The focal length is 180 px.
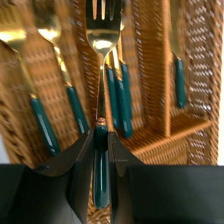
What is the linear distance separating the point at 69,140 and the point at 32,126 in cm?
5.0

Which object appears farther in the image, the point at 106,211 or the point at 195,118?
the point at 195,118

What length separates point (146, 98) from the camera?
0.267 metres

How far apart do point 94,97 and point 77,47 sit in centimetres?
6.2

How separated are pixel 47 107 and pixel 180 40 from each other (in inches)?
8.83

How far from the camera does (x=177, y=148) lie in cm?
33.9

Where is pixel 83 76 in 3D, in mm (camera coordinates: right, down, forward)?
(-36, -44, 228)

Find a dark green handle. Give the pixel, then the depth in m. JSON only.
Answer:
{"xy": [101, 175], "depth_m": 0.136}

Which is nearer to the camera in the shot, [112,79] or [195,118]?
[112,79]

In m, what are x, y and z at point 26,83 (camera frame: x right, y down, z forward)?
(-0.094, -0.032, 0.198)

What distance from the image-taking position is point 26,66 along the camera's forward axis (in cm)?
19.6

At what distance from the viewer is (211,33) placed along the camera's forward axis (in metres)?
0.256

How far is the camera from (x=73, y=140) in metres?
0.238

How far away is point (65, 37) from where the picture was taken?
0.683 ft

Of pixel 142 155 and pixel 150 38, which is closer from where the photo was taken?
pixel 150 38

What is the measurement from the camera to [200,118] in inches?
11.65

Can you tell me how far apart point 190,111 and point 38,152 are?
0.815ft

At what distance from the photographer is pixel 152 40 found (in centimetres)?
23.0
